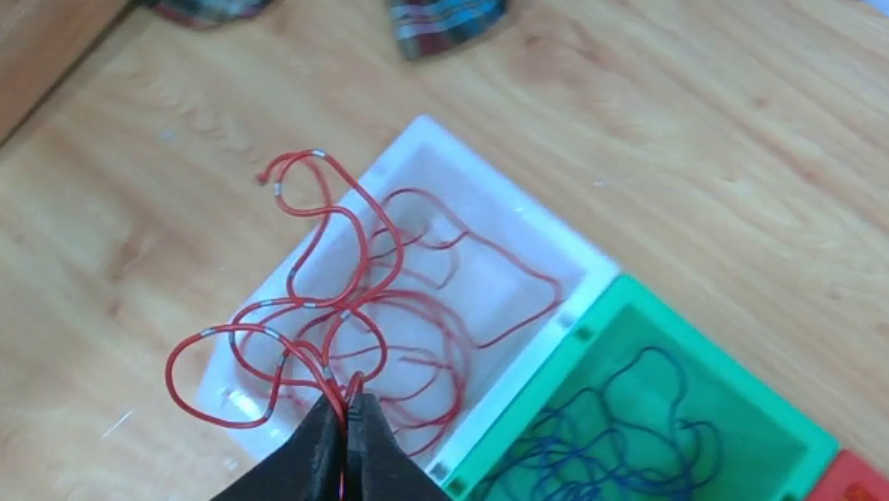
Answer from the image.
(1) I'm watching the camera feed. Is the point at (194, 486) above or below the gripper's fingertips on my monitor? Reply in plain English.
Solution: In the picture, the point at (194, 486) is below the gripper's fingertips.
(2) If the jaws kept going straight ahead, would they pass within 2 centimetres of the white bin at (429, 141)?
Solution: Nope.
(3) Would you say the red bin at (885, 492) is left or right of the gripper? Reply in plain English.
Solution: Easy: right.
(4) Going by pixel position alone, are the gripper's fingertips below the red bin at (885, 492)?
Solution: Nope.
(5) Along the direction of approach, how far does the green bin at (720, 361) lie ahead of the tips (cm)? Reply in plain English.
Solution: Close to 9.1 centimetres.
